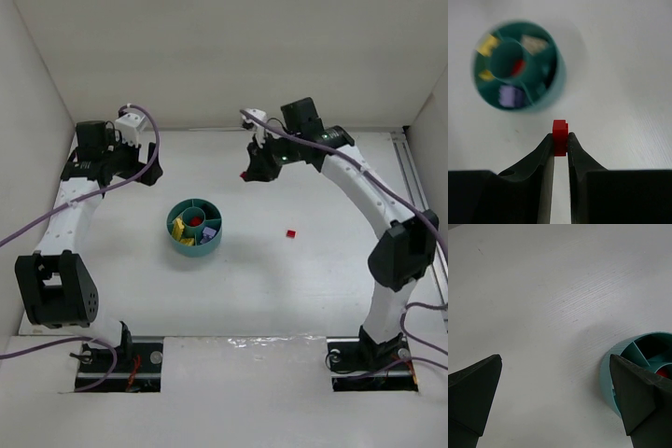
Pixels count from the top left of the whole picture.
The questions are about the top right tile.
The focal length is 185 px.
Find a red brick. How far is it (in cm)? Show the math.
Position in the image: (560, 136)
Edges: (560, 120), (560, 156)
Span in the image = 156 − 120 = 36 px
Physical span ≈ 2.8 cm
Distance = focal length × physical span ÷ span in the image = 185 × 2.8 ÷ 36 = 14.4 cm
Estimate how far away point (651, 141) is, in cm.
33.6
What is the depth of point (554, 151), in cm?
13.1
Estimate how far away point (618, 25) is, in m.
0.361
